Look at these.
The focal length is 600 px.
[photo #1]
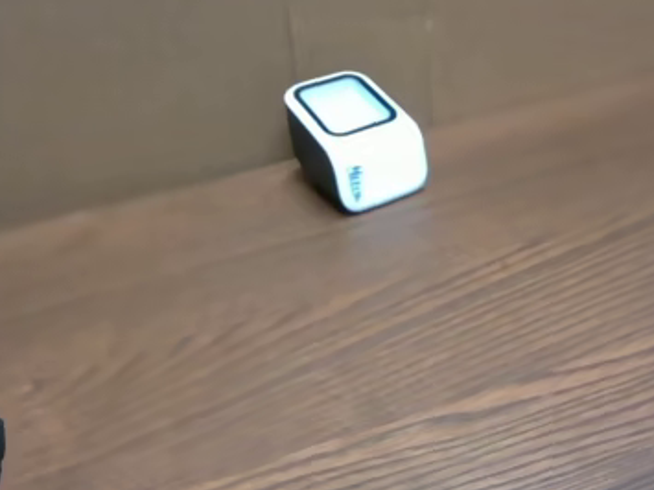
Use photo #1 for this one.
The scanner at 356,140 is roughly 0.112 meters across.
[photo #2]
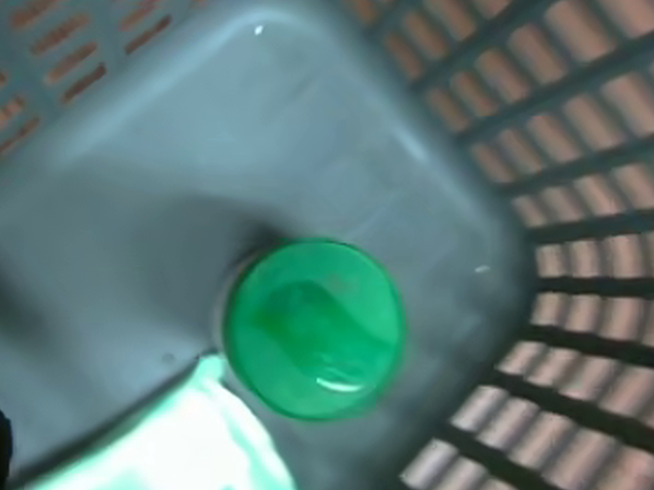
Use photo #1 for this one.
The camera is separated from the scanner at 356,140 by 0.503 meters.
